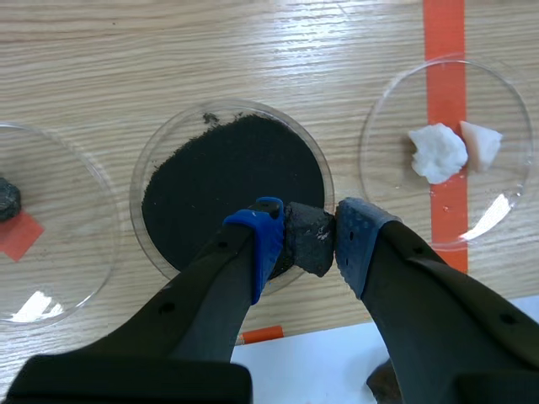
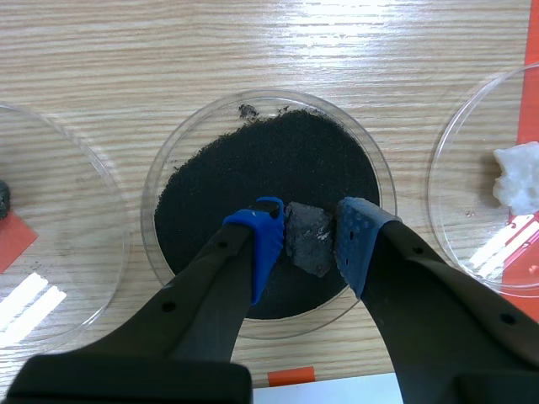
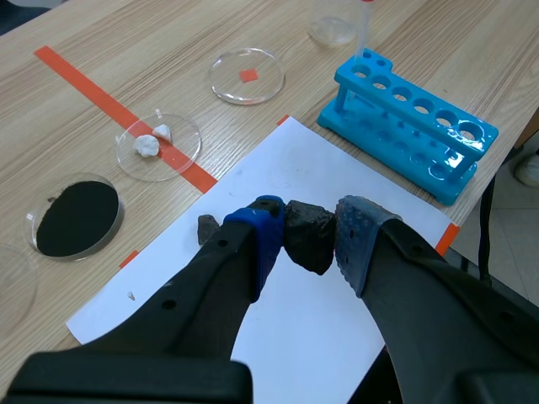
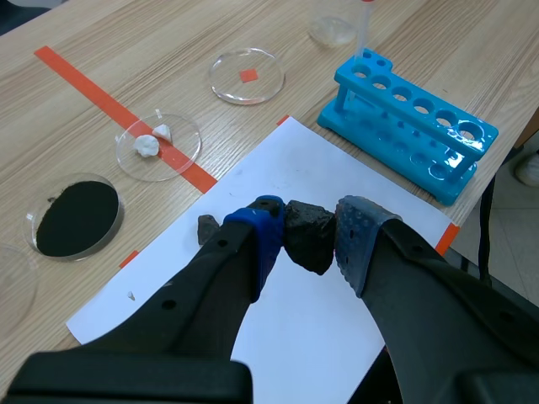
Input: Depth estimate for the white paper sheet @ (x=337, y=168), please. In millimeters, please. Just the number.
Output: 346
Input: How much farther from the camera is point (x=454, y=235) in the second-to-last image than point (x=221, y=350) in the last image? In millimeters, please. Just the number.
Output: 216
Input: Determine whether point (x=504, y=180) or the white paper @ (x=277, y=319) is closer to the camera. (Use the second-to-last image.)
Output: white paper @ (x=277, y=319)
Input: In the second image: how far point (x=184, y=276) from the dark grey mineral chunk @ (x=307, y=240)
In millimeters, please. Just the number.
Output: 69
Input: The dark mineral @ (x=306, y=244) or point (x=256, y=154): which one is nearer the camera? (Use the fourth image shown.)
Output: dark mineral @ (x=306, y=244)
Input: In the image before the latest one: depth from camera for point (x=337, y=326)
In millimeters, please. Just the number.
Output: 273
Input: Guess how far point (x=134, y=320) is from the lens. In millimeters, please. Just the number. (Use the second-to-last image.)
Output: 72
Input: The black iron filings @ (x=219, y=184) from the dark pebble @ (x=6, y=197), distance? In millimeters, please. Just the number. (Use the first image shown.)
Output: 88
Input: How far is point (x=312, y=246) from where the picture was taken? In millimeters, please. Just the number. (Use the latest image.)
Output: 142
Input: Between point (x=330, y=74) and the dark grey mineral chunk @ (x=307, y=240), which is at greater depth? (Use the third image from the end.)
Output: dark grey mineral chunk @ (x=307, y=240)
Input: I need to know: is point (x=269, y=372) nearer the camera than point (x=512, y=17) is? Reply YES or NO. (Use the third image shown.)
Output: YES
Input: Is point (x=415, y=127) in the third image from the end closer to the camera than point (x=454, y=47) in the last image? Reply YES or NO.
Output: YES
